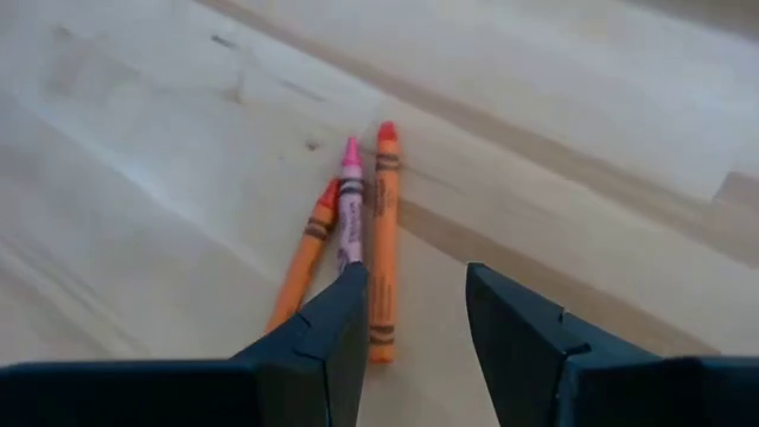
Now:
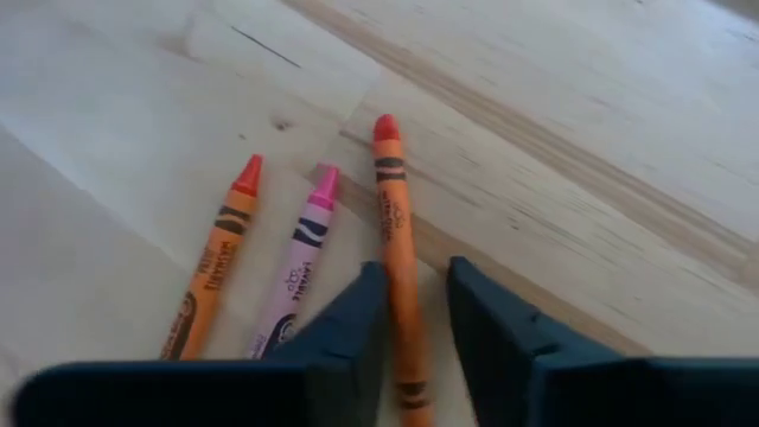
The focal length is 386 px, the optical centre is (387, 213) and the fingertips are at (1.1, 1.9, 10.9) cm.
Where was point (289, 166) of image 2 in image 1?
[319, 177]
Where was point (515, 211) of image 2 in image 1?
[501, 197]
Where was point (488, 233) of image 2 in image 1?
[479, 215]
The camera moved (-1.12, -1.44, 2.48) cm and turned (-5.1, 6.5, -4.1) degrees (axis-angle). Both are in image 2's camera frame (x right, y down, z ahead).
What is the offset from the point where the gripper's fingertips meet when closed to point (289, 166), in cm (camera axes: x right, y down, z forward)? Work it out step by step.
In image 1: (319, 177)
Lens distortion: small
With the camera's turn undone = (319, 177) rotated by (5.1, -6.5, 4.1) degrees = (276, 134)
Shift in y = 134 - 166 = -32 px
Pixels from centre = 134 - 213 = -79 px
Depth = (focal length · move down - pixels from centre · move ahead) / shift = (386 · (-1.44) - (-79) · 2.48) / (-32) = (-555.84 - (-195.92)) / (-32) = -359.92 / (-32) = 11.2 cm
Right of the camera = (x - centre x) · depth / focal length = (289 - 387) · 11.2 / 386 = -2.8 cm
Down from the camera = (y - centre y) · depth / focal length = (166 - 213) · 11.2 / 386 = -1.4 cm
From the fingertips = (right, down, depth) - fingertips = (-2.8, -1.4, 11.2) - (1.1, 1.9, 10.9) = (-3.9, -3.3, 0.3) cm
Between the fingers? no
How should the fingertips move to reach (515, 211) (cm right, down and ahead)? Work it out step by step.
In image 1: (501, 197)
Lens distortion: small
With the camera's turn undone = (501, 197) rotated by (5.1, -6.5, 4.1) degrees = (457, 170)
Shift in x = 457 - 515 = -58 px
Pixels from centre = 457 - 387 = 70 px
Depth = (focal length · move right - pixels from centre · move ahead) / shift = (386 · (-1.12) - 70 · 2.48) / (-58) = (-432.32 - 173.6) / (-58) = -605.92 / (-58) = 10.4 cm
Right of the camera = (x - centre x) · depth / focal length = (515 - 387) · 10.4 / 386 = 3.4 cm
Down from the camera = (y - centre y) · depth / focal length = (211 - 213) · 10.4 / 386 = -0.1 cm
From the fingertips = (right, down, depth) - fingertips = (3.4, -0.1, 10.4) - (1.1, 1.9, 10.9) = (2.3, -2.0, -0.5) cm
Between the fingers? no
